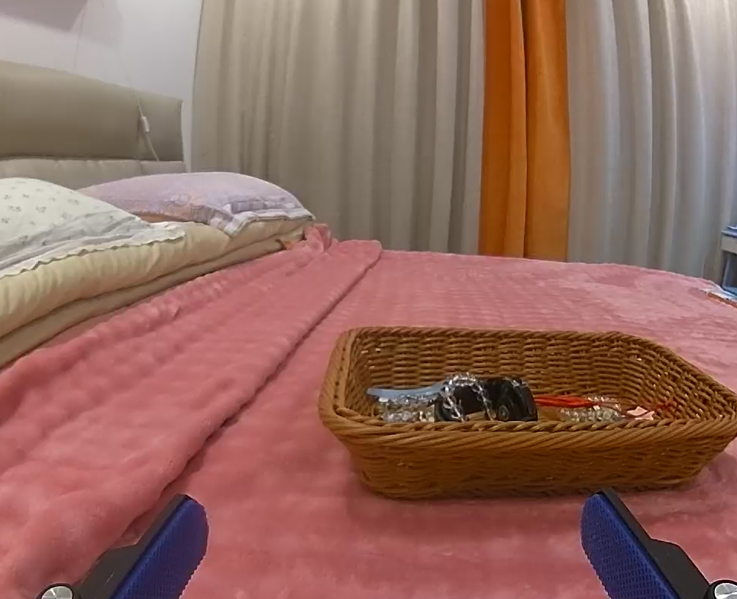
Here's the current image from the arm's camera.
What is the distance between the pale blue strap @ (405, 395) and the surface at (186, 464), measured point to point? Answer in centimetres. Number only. 18.1
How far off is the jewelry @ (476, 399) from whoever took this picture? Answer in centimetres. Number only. 28.8
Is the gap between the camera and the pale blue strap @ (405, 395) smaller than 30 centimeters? no
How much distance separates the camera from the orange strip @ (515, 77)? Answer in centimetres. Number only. 188.0
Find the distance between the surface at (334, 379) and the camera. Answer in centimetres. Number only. 28.7
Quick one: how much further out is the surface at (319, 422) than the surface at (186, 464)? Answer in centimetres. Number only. 7.5
